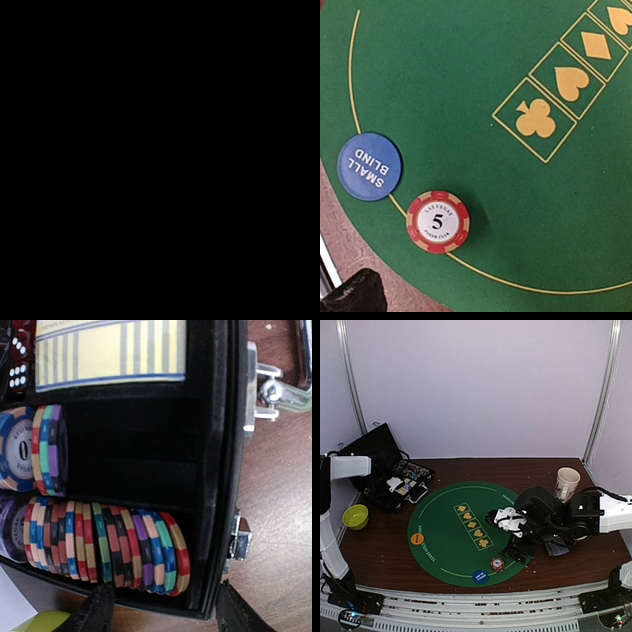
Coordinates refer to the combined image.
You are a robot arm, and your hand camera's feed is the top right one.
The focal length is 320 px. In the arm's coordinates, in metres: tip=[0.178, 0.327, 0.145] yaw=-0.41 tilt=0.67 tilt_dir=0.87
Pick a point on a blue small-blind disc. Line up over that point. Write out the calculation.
Blue small-blind disc: pixel (370, 167)
Going straight down, the gripper lands at: (476, 238)
Offset right in the image ≈ -0.077 m
Offset up in the image ≈ 0.051 m
Image right, in the arm's axes = (cos(yaw), sin(yaw)) = (cos(-0.41), sin(-0.41)) = (0.917, -0.399)
Image up, in the arm's axes = (-sin(yaw), cos(yaw)) = (0.399, 0.917)
Move = offset right × image right + offset up × image up = -0.077 × (0.917, -0.399) + 0.051 × (0.399, 0.917) = (-0.050, 0.077) m
Target = tip + move = (0.178, 0.327) + (-0.050, 0.077) = (0.128, 0.404) m
Length of the move = √((-0.050)² + 0.077²) = 0.092 m
Lined up already (within 0.02 m)? 0.092 ≥ 0.02, so no
